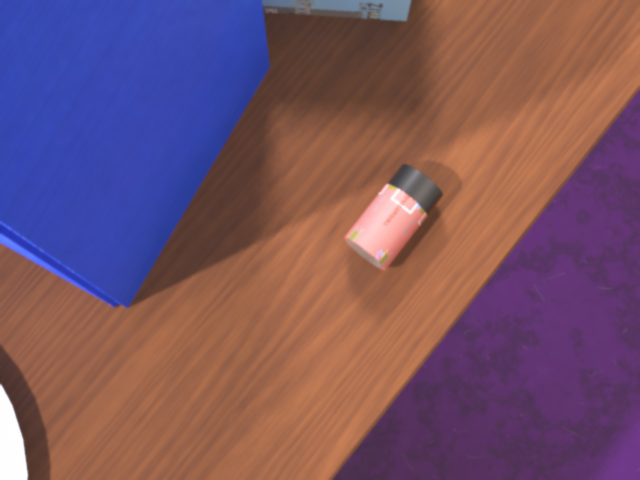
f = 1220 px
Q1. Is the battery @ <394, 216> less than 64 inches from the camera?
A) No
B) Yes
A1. B

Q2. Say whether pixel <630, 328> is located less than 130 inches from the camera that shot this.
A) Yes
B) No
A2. A

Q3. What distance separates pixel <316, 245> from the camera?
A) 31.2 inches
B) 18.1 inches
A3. A

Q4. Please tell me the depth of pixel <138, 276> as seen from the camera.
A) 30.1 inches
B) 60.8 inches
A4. A

